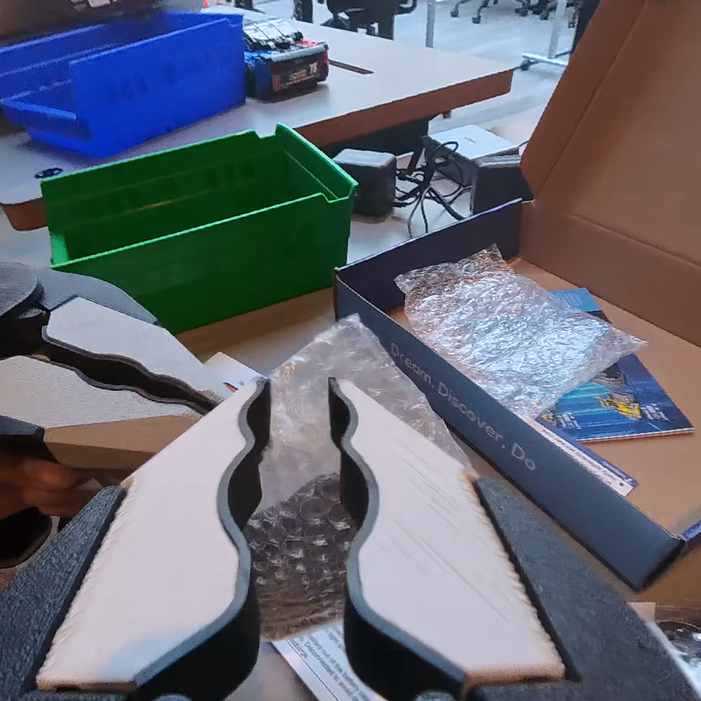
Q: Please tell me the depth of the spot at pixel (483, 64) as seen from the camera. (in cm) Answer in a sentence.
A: The camera sees the spot at pixel (483, 64) at a depth of 89.8 centimeters.
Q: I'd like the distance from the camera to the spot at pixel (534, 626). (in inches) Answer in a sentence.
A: From the lens, the spot at pixel (534, 626) is about 2.6 inches away.
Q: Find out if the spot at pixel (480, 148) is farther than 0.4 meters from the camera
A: Yes.
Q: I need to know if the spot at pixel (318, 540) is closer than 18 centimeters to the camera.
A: Yes.
